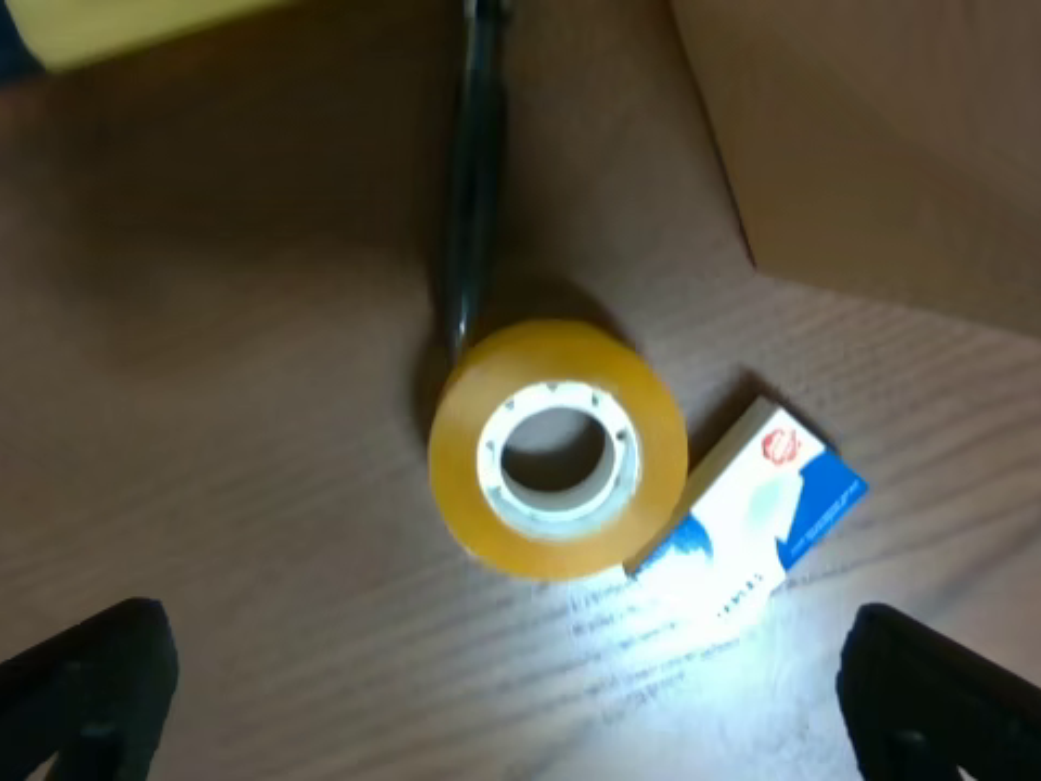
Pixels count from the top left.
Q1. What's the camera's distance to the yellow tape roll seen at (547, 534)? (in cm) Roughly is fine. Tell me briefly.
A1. The depth of the yellow tape roll seen at (547, 534) is 15cm.

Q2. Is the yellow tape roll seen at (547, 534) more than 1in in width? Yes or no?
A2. Yes

